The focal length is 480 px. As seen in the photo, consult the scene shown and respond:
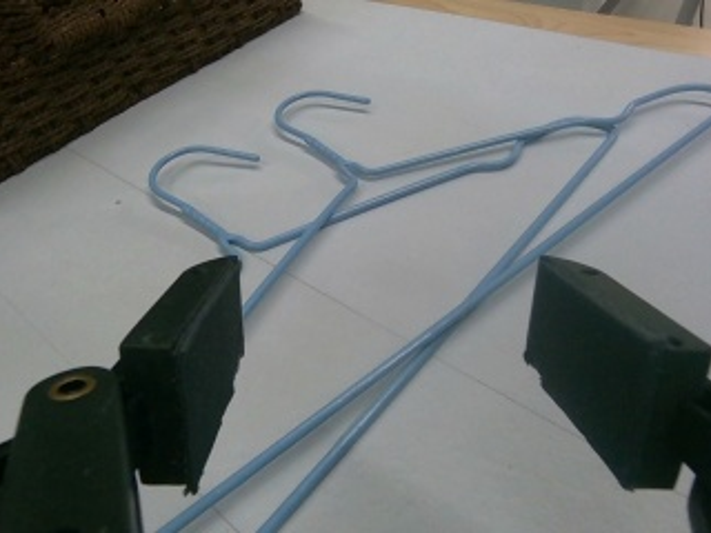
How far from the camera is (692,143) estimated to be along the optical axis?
0.268 meters

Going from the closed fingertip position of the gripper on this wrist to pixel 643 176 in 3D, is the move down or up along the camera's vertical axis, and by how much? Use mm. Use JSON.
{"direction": "up", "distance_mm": 53}

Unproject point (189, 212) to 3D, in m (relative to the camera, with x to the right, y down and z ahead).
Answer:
(-0.090, -0.030, 0.261)

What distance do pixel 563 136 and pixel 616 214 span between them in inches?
2.70

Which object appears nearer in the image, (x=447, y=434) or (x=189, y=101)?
(x=447, y=434)

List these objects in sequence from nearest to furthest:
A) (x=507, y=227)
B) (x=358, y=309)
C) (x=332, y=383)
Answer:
(x=332, y=383) → (x=358, y=309) → (x=507, y=227)

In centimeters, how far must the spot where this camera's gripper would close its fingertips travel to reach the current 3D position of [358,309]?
9.9

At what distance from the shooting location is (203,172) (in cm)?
29.1

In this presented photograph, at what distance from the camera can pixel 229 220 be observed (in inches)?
10.20

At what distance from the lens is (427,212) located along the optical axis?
0.818 ft

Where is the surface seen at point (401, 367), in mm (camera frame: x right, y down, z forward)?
(18, 40, 190)

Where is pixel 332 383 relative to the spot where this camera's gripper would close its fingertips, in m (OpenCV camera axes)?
(-0.015, 0.039, 0.076)

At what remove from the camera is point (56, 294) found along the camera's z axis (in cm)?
23.3

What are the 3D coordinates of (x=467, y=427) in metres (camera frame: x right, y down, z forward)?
(0.040, 0.057, 0.171)

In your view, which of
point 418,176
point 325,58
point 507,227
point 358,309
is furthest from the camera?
point 325,58

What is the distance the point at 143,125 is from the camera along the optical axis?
33.6cm

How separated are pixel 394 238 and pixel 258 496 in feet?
0.426

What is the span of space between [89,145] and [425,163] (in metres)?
0.227

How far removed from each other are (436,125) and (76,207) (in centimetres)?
22.2

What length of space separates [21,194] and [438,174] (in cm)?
25.5

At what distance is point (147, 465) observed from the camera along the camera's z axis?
0.229 ft

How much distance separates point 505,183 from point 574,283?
0.180 metres

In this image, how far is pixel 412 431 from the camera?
0.566 feet

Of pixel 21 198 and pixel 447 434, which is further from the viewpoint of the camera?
pixel 21 198

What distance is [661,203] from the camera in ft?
0.782

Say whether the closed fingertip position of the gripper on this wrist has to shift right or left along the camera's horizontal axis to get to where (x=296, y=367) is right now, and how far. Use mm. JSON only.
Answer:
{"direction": "left", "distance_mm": 30}

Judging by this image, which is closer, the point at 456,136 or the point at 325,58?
the point at 456,136
